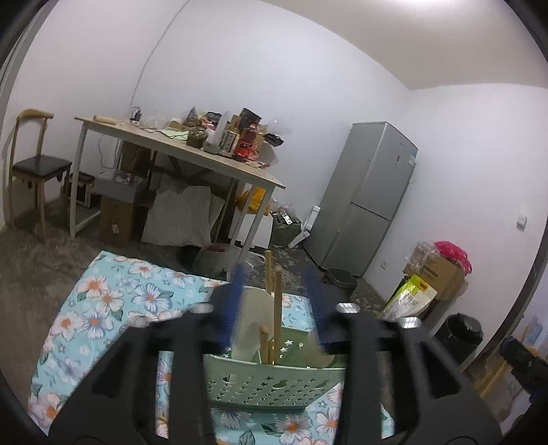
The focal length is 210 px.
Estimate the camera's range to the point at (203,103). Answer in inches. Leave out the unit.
73.8

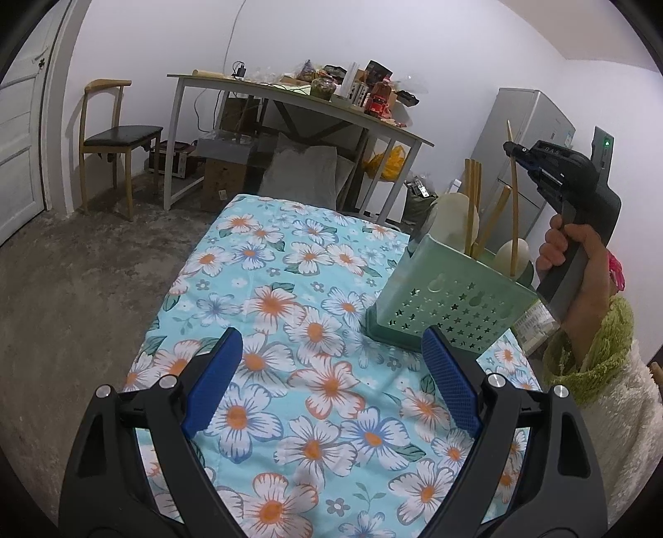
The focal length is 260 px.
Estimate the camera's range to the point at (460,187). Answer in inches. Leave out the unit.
80.1

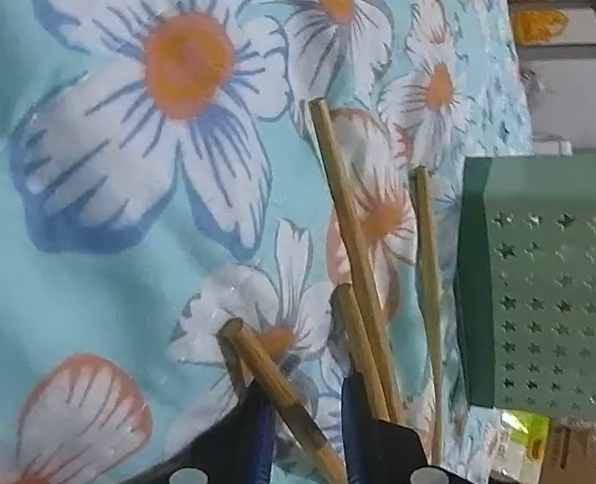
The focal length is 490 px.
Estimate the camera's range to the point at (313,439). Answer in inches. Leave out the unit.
4.4

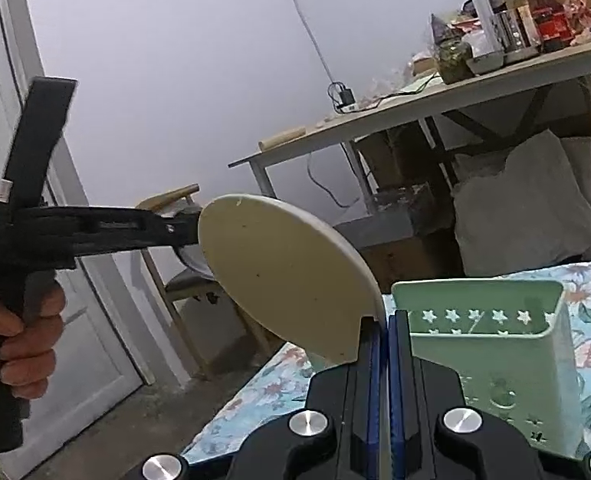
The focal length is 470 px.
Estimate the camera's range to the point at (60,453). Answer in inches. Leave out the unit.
63.1

